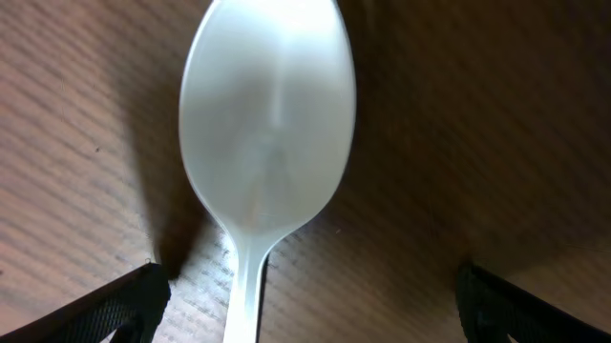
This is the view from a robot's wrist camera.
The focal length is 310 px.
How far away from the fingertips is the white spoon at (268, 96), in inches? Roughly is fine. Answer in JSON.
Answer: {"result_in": 2}
